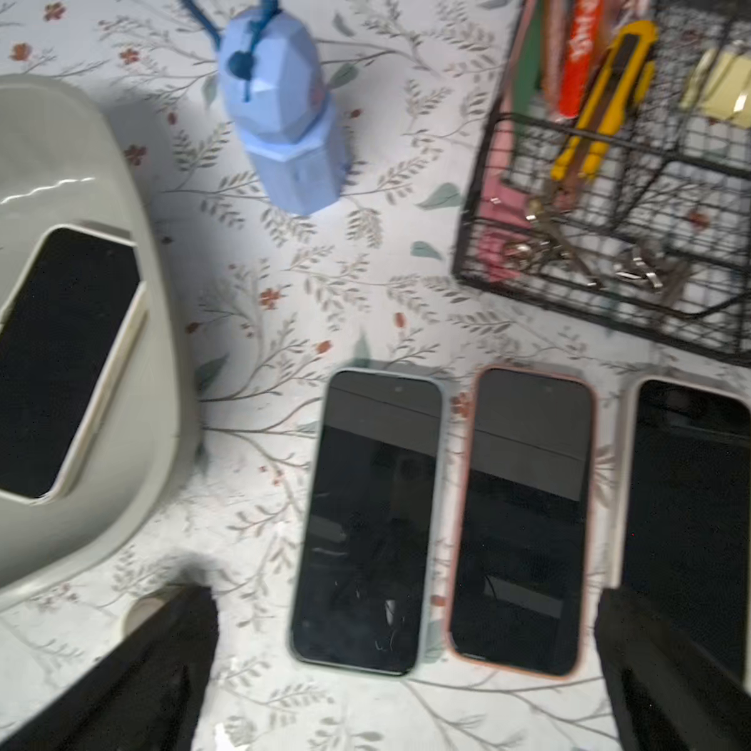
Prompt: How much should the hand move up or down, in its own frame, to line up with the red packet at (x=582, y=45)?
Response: Up 5.3 in.

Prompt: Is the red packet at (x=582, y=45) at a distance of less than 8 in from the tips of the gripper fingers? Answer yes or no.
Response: No.

